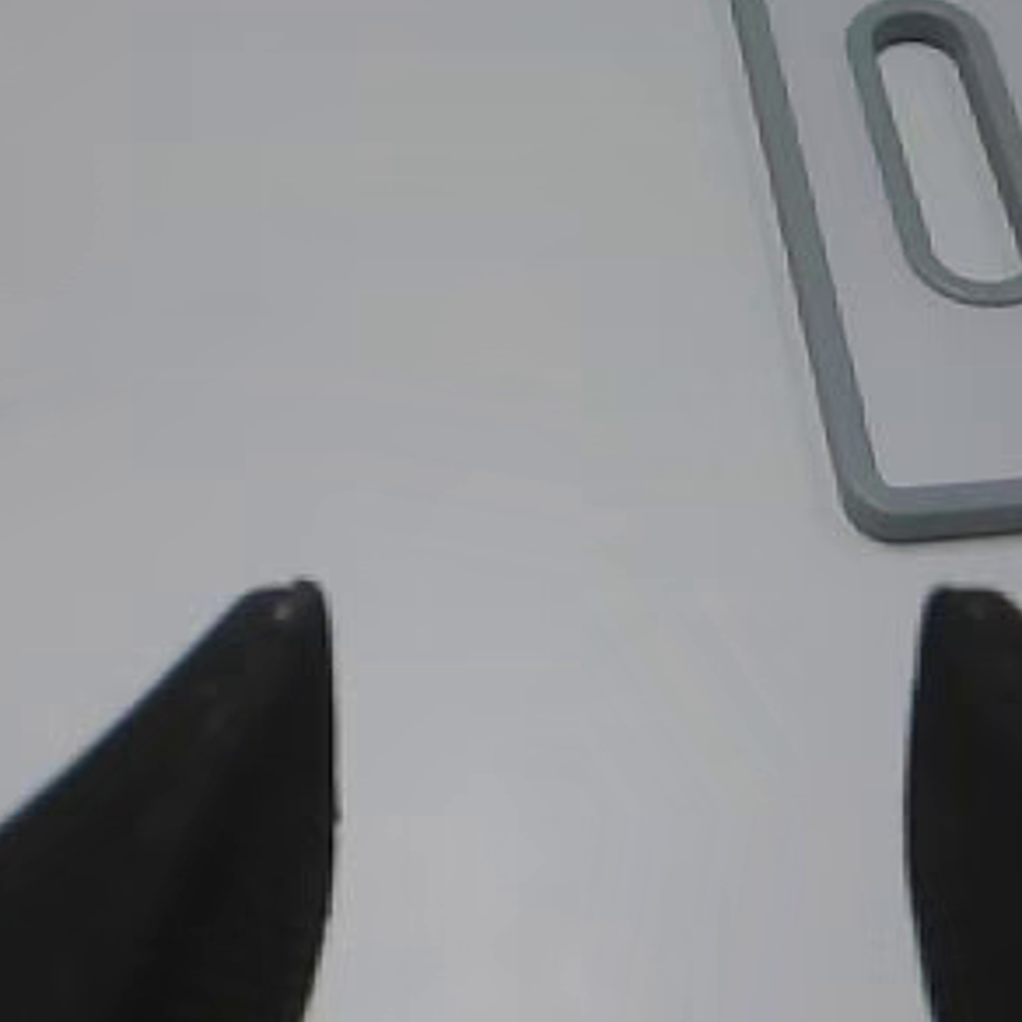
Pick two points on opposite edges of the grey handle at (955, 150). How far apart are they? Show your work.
Real size ≈ 4.0 cm
Edge pixels: (884, 176), (1020, 128)
Apparent size = sqrt((1020 - 884)^2 + (176 - 128)^2) = 144 px
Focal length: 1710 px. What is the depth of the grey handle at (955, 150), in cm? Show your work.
Distance = focal length * real size / apparent size = 1710 * 4.0 / 144 = 47.5 cm
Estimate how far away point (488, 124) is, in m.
0.469
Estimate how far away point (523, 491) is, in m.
0.395
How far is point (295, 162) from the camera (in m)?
0.461
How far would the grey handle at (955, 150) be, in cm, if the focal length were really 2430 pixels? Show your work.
Distance = focal length * real size / apparent size = 2430 * 4.0 / 144 = 67.5 cm
